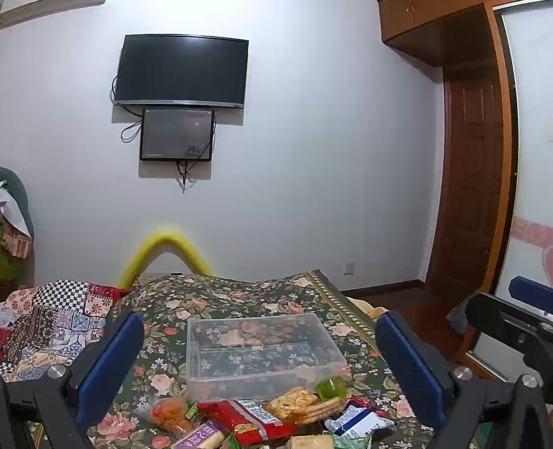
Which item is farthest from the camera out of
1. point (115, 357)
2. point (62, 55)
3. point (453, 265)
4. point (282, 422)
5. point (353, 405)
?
point (453, 265)

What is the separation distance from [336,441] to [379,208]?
6.255 feet

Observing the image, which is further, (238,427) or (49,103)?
(49,103)

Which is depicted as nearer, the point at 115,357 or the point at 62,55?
the point at 115,357

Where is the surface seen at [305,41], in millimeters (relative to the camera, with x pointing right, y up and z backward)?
(204, 1204, -1540)

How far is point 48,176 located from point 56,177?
60 millimetres

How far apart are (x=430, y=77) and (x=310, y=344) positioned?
247.6 centimetres

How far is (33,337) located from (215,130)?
1360 mm

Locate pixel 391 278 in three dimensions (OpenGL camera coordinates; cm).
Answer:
(99.6, -45.2, -221.7)

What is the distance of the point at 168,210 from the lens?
58.94 inches

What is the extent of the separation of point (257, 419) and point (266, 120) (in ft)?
5.086

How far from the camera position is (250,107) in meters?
1.529

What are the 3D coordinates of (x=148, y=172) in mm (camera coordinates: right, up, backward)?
(-709, 296, -1416)

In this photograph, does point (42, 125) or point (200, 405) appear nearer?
point (200, 405)

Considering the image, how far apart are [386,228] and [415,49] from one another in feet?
4.935

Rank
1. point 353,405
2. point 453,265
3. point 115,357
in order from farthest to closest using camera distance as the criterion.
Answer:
point 453,265 > point 353,405 > point 115,357

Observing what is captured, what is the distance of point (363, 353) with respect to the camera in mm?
516

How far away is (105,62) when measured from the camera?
3.867ft

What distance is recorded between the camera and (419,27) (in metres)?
1.350

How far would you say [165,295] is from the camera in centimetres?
69.8

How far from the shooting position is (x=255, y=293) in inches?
34.41

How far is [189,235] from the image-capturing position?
1568 millimetres

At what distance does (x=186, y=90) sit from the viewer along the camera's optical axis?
1326 mm
